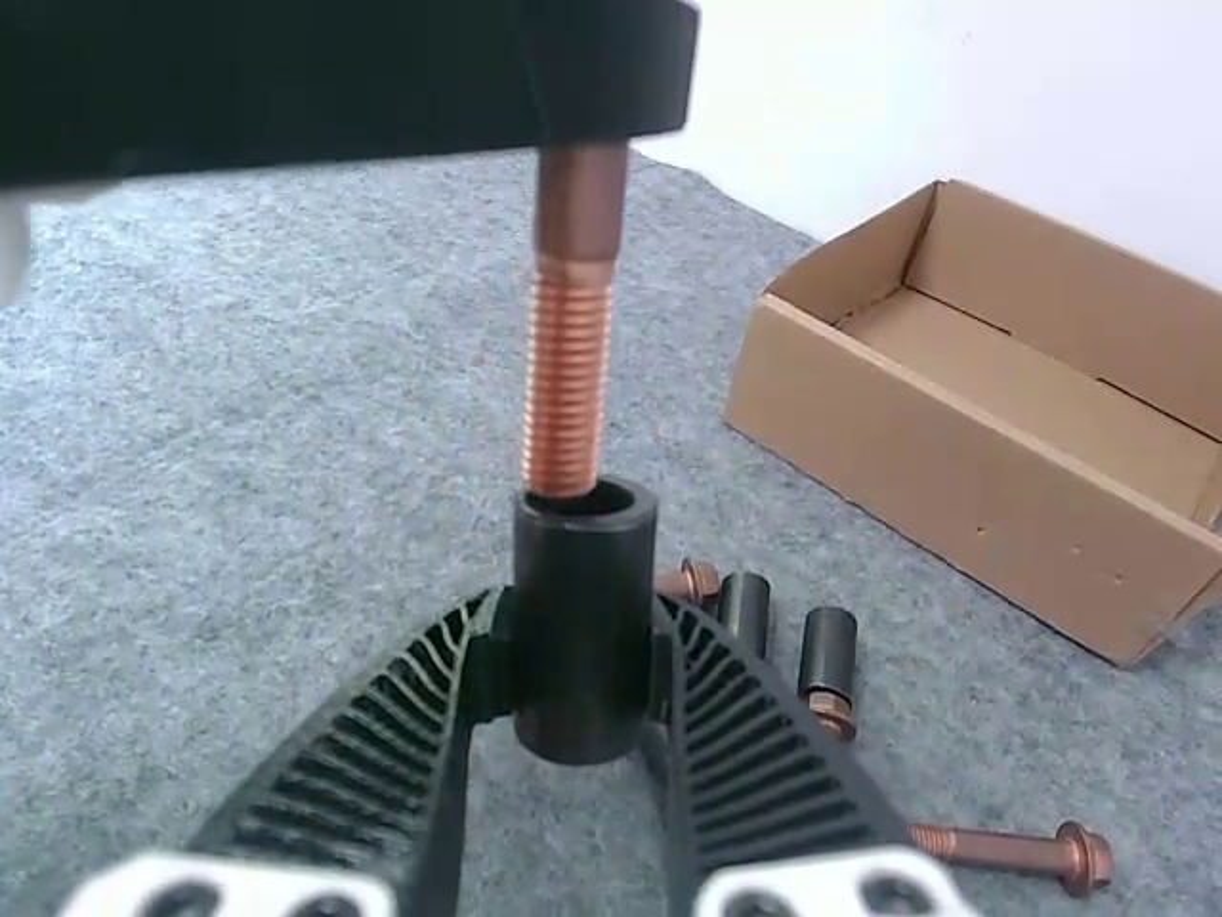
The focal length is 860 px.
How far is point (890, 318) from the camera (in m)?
0.469
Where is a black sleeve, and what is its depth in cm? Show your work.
Location: (583, 631)
Edge pixels: (567, 765), (587, 491)
Size in pixels = √((587 - 567)² + (765 - 491)²) = 275 px
True size ≈ 4.1 cm
Distance = focal length × true size / size in pixels = 860 × 4.1 / 275 = 12.8 cm
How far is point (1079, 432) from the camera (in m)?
0.421
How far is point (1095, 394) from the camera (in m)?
0.447
